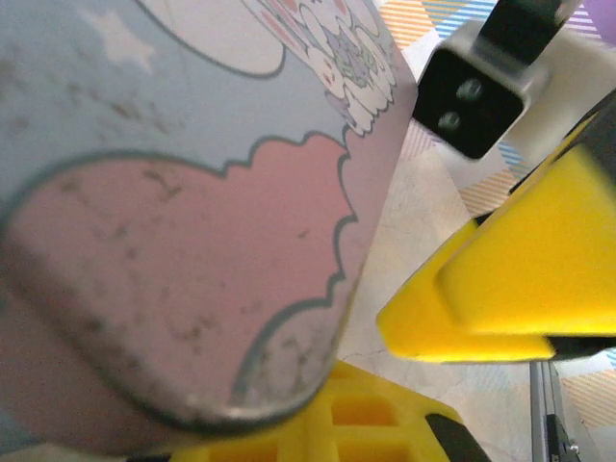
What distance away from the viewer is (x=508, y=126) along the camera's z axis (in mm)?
148

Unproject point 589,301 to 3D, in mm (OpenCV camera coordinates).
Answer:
(54, 13, 71)

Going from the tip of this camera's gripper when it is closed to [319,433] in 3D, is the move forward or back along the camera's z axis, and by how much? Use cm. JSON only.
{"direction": "back", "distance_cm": 3.4}

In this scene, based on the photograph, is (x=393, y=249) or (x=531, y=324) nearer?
(x=531, y=324)

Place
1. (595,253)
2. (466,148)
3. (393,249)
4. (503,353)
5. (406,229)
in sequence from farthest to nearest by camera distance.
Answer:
(406,229) → (393,249) → (466,148) → (503,353) → (595,253)

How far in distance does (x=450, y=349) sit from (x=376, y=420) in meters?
0.07

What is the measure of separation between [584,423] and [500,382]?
420 millimetres

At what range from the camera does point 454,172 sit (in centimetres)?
65.7

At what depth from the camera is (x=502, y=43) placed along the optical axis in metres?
0.14

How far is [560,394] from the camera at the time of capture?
55.7cm

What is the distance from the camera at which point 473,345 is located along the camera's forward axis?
131 millimetres

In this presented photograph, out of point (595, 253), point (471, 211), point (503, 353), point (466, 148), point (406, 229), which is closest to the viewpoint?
point (595, 253)

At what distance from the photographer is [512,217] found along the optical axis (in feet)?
0.26

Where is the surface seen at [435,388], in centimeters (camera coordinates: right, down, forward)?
(8.2, 9.6, 23.1)

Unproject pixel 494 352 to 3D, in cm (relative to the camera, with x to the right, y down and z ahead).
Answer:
(6.7, 4.2, 13.1)

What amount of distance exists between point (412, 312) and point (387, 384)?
65 mm

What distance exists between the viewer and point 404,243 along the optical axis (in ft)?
0.97

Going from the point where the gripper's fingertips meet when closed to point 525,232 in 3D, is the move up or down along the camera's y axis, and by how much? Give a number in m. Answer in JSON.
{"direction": "up", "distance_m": 0.035}

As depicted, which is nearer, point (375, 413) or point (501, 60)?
point (375, 413)

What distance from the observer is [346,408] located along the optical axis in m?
0.07

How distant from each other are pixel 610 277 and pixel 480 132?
103 mm

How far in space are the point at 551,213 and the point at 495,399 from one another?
0.30m

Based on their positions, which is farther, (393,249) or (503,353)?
(393,249)

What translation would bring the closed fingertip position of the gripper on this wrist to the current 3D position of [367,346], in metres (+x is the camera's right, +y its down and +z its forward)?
(0.032, 0.022, 0.096)

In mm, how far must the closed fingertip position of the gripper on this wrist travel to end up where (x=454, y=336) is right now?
66

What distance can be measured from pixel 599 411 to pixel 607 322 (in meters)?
0.73

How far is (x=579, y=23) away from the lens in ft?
1.78
